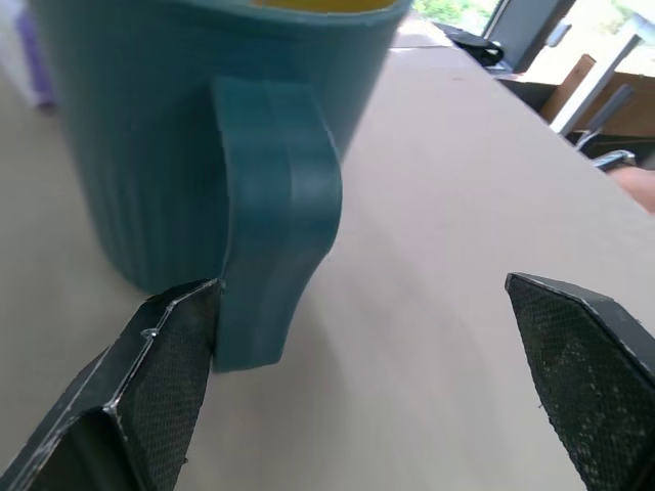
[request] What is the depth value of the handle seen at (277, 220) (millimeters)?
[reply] The handle seen at (277, 220) sits about 66 mm away.
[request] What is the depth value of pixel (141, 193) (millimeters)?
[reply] Pixel (141, 193) sits about 91 mm away.
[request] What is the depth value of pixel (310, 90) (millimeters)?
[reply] Pixel (310, 90) sits about 75 mm away.
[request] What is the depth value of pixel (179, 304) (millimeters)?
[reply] Pixel (179, 304) sits about 74 mm away.
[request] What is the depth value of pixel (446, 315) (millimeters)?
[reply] Pixel (446, 315) sits about 153 mm away.
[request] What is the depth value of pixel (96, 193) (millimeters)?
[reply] Pixel (96, 193) sits about 102 mm away.
